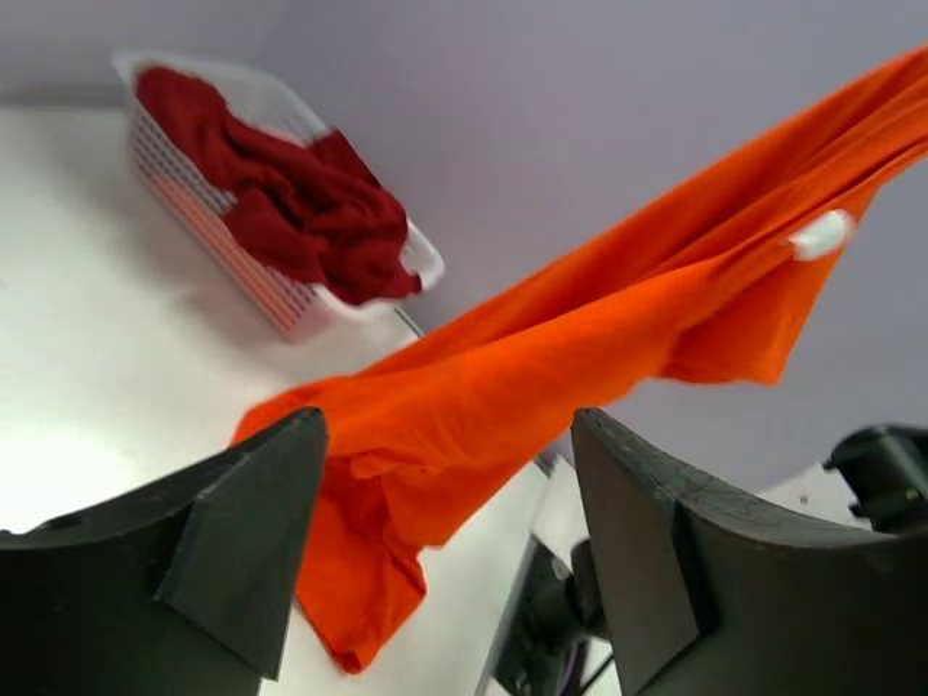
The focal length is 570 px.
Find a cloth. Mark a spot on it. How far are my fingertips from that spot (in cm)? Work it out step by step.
Where the fingertips would meet: pixel (445, 418), depth ~ 14.9 cm
Cloth: pixel (313, 216), depth ~ 54.3 cm
Ahead = object depth - fingertip depth = 54.3 - 14.9 = 39.4 cm
Right of the fingertips ~ -14.2 cm
Down from the fingertips ~ -15.0 cm
Total distance = sqrt(ahead**2 + right**2 + down**2) = sqrt(39.4**2 + (-14.2)**2 + (-15.0)**2) = 44.5 cm
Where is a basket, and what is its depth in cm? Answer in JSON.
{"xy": [300, 311], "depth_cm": 56.5}
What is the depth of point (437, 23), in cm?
71.6
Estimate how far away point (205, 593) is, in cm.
8.2
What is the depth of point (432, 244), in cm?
82.3
